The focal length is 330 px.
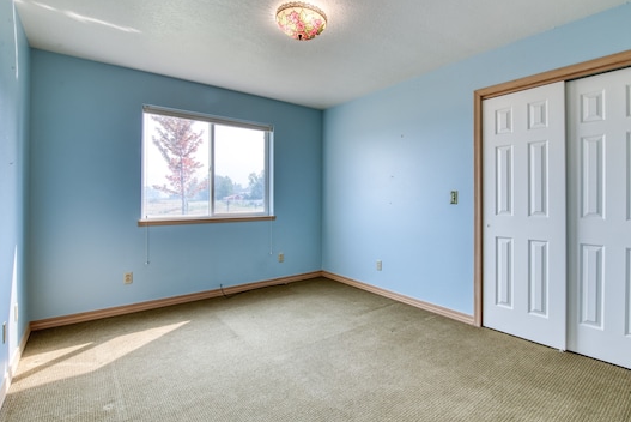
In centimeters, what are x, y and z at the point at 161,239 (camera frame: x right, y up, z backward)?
(-161, -29, -351)

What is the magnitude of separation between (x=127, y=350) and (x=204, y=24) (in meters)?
2.47

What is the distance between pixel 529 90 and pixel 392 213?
1760 millimetres

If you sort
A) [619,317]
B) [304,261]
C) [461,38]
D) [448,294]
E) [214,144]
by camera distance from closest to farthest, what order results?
[619,317] < [461,38] < [448,294] < [214,144] < [304,261]

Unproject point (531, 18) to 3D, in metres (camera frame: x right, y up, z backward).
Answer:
(1.54, 1.37, -2.27)

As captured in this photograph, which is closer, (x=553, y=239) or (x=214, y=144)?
(x=553, y=239)

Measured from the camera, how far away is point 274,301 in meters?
3.67

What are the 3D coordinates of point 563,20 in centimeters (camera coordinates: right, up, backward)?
(179, 137, -229)

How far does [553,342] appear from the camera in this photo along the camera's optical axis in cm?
247

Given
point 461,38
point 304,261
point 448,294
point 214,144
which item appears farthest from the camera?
point 304,261

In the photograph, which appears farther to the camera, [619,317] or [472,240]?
[472,240]

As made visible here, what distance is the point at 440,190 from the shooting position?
322 cm

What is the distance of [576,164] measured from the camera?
2366 millimetres

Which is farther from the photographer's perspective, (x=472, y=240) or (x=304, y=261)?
(x=304, y=261)

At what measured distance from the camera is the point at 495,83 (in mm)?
2774

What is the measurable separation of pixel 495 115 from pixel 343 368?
2405 mm

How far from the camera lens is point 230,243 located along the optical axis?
3971 millimetres

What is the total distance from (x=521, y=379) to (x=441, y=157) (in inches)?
76.9

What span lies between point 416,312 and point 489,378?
3.92 ft

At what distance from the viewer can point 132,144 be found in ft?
10.9

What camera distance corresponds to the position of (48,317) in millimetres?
2985

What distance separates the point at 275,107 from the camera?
429 cm

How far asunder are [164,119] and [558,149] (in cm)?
365
